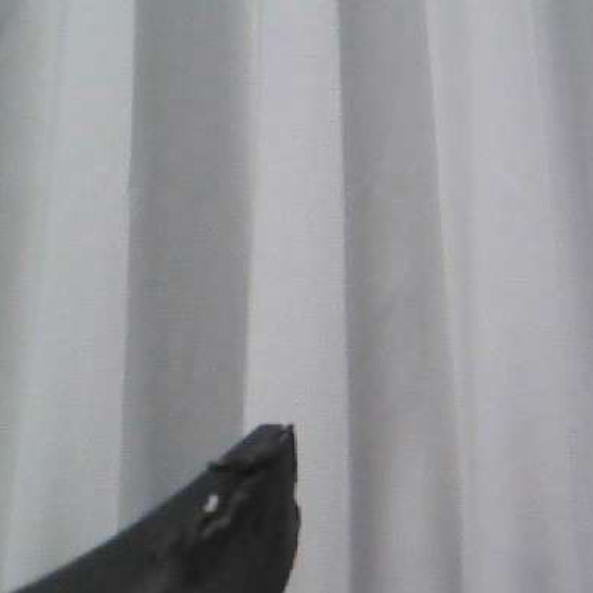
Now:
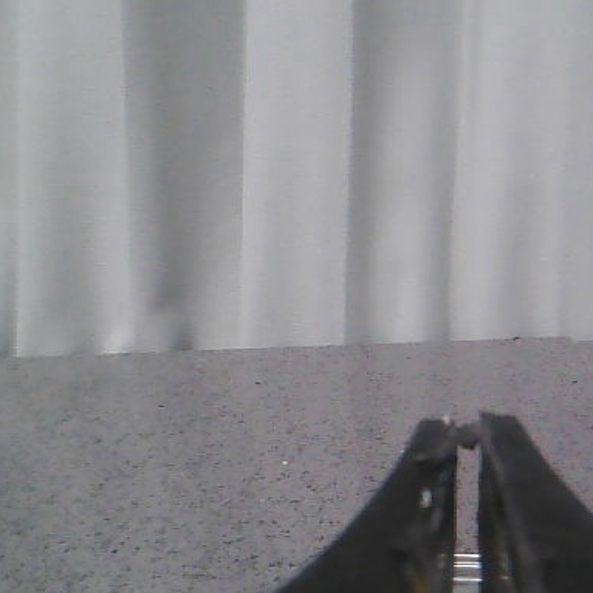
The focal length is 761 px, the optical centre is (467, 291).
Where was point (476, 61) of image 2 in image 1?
[473, 438]
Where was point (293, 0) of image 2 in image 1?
[292, 403]
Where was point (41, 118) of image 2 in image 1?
[33, 546]
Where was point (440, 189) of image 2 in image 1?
[447, 573]
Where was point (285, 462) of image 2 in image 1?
out of view
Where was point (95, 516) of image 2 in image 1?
out of view
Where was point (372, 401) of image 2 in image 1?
out of view
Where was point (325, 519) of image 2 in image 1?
out of view
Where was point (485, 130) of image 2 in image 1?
[489, 507]
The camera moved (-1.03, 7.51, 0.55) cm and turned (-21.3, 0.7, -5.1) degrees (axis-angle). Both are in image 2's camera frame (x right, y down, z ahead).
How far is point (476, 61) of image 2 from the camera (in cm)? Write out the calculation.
In image 1: (473, 438)
Lens distortion: small
Corrected for the turn = (473, 438) rotated by (21.3, -0.7, 5.1) degrees = (463, 152)
Shift in y = 152 - 61 = 91 px
Pixels from centre = 152 - 291 = -139 px
Depth = (focal length · move down - pixels from centre · move ahead) / shift = (761 · 7.51 - (-139) · 0.55) / 91 = (5715.11 - (-76.45)) / 91 = 5791.56 / 91 = 63.6 cm
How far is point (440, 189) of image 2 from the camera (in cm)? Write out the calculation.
In image 1: (447, 573)
Lens distortion: small
Corrected for the turn = (447, 573) rotated by (21.3, -0.7, 5.1) degrees = (428, 275)
Shift in y = 275 - 189 = 86 px
Pixels from centre = 275 - 291 = -16 px
Depth = (focal length · move down - pixels from centre · move ahead) / shift = (761 · 7.51 - (-16) · 0.55) / 86 = (5715.11 - (-8.8)) / 86 = 5723.91 / 86 = 66.6 cm
